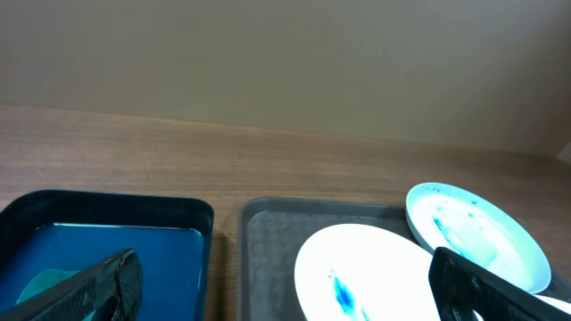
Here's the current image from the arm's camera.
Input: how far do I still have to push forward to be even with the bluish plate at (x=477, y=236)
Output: 9.8 inches in the pointing direction.
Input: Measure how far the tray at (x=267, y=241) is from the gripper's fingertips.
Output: Roughly 9.9 inches.
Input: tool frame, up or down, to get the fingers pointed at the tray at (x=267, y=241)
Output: You'd move down.
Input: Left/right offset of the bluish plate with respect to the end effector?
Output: 10.7 inches right, approximately.
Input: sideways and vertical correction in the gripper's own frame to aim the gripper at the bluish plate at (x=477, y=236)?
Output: Move 10.7 inches right and 8.0 inches down.
